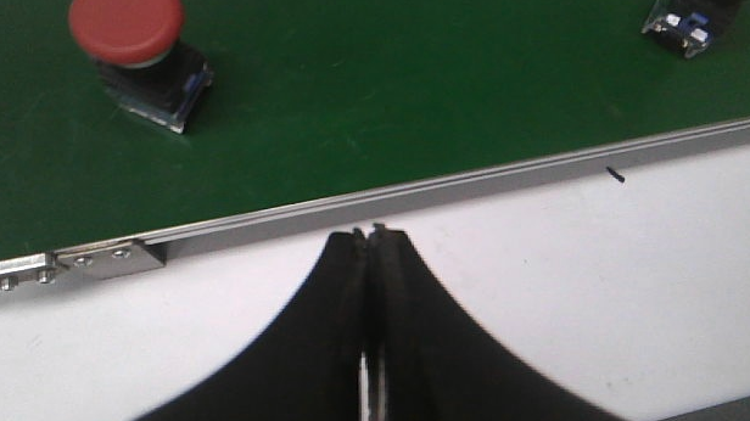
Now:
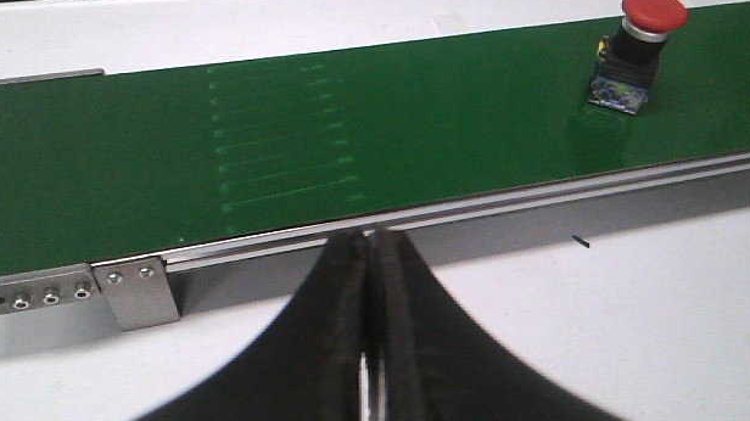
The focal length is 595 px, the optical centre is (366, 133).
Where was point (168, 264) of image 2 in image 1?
[147, 240]
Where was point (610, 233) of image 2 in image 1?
[651, 163]
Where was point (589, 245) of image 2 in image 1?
[624, 179]
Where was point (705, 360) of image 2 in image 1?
[724, 317]
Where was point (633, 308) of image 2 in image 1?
[660, 256]
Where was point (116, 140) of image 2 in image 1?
[62, 66]
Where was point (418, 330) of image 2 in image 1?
on the gripper
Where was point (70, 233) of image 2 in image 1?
[19, 207]
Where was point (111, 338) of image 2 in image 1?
[89, 288]
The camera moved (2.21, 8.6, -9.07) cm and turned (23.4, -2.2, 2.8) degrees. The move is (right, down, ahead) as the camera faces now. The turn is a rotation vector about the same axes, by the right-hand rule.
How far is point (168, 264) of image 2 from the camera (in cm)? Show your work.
Match in image 1: (147, 240)
Lens distortion: small
Without the rotation = (147, 240) rotated by (-23.4, 2.2, -2.8) degrees = (148, 537)
Disparity in y = 537 - 264 = 273 px
Pixels from centre = 537 - 133 = 404 px
Depth = (focal length · move down - pixels from centre · move ahead) / disparity = (595 · 8.6 - 404 · (-9.07)) / 273 = (5117 - (-3664.28)) / 273 = 8781.28 / 273 = 32.2 cm
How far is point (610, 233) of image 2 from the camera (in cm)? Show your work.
Match in image 1: (651, 163)
Lens distortion: small
Without the rotation = (651, 163) rotated by (-23.4, 2.2, -2.8) degrees = (721, 413)
Disparity in y = 413 - 233 = 180 px
Pixels from centre = 413 - 133 = 280 px
Depth = (focal length · move down - pixels from centre · move ahead) / disparity = (595 · 8.6 - 280 · (-9.07)) / 180 = (5117 - (-2539.6)) / 180 = 7656.6 / 180 = 42.5 cm
